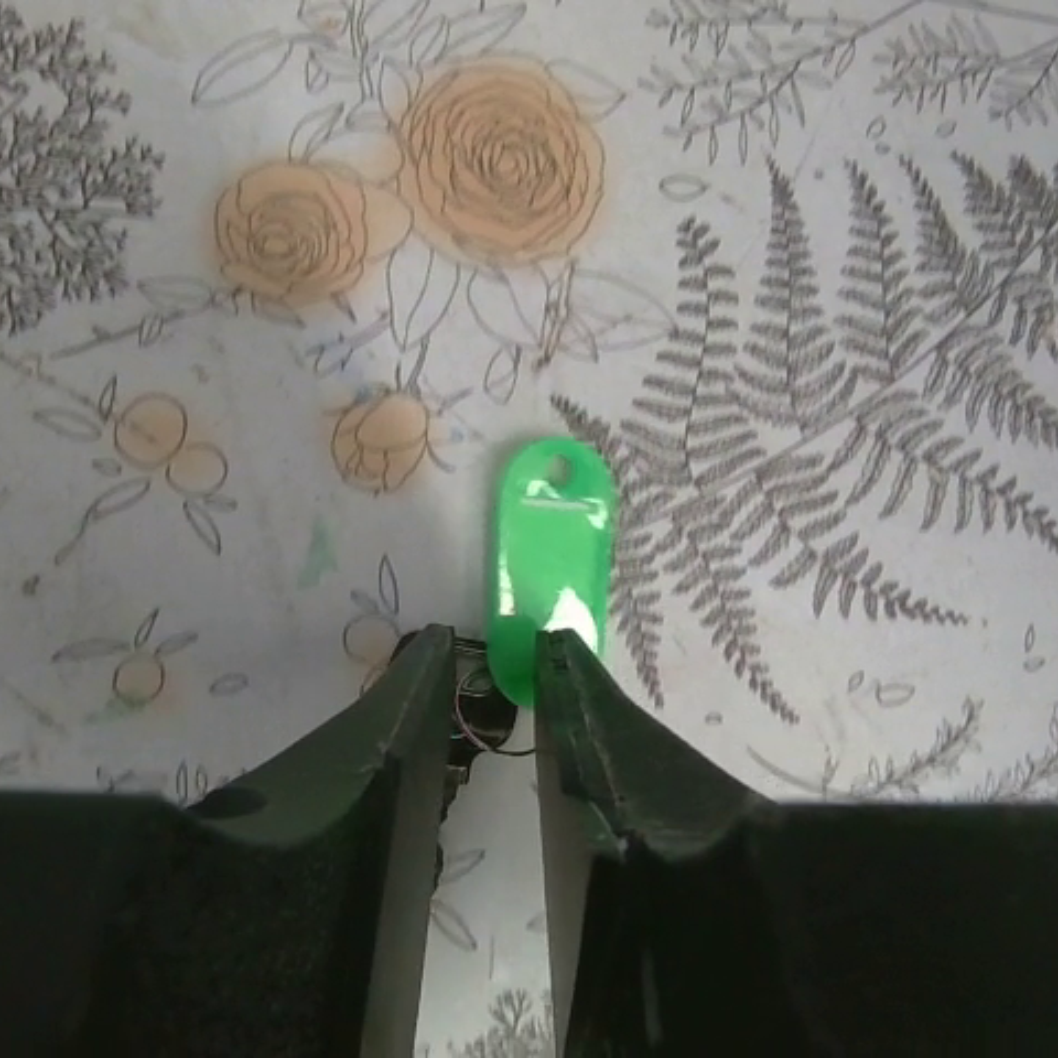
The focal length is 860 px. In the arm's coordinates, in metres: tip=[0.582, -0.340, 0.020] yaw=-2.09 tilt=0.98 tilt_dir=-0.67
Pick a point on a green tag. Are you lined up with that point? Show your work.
Green tag: at (556, 501)
Going straight down, the gripper lands at: (486, 647)
Gap right in the picture ≈ 0.012 m
Gap up in the picture ≈ 0.026 m
Picture right, in the arm's axes = (cos(yaw), sin(yaw)) = (cos(-2.09), sin(-2.09)) = (-0.496, -0.868)
Picture up, in the arm's axes = (-sin(yaw), cos(yaw)) = (0.868, -0.496)
Move = gap right * picture right + gap up * picture up = 0.012 * (-0.496, -0.868) + 0.026 * (0.868, -0.496) = (0.017, -0.023) m
New position = tip + move = (0.582, -0.340) + (0.017, -0.023) = (0.599, -0.363) m
Length of the move = sqrt(0.017^2 + (-0.023)^2) = 0.029 m
Lined up (within 0.02 m)? 0.029 >= 0.02, so no
